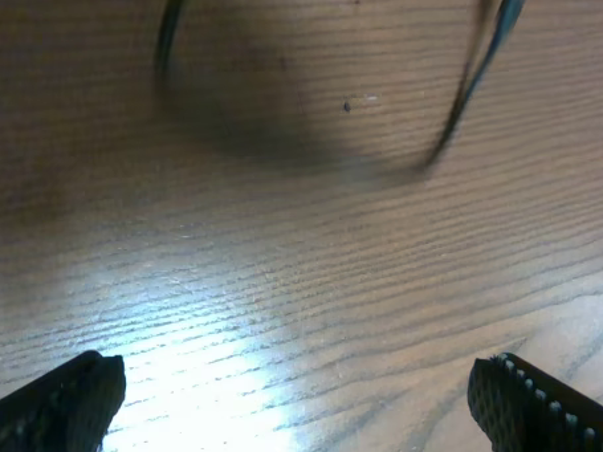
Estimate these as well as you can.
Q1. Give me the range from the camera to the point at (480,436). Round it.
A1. 22cm

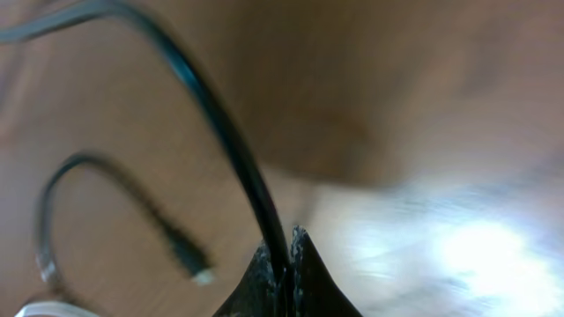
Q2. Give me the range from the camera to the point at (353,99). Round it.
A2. 12cm

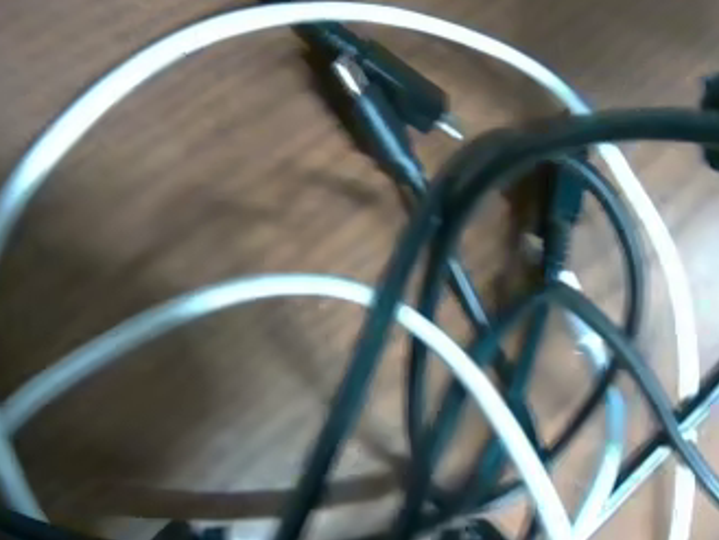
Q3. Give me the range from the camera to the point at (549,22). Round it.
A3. 19cm

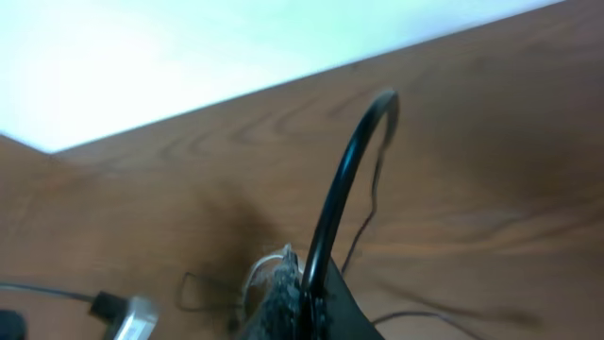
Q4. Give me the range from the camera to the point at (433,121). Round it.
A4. 44cm

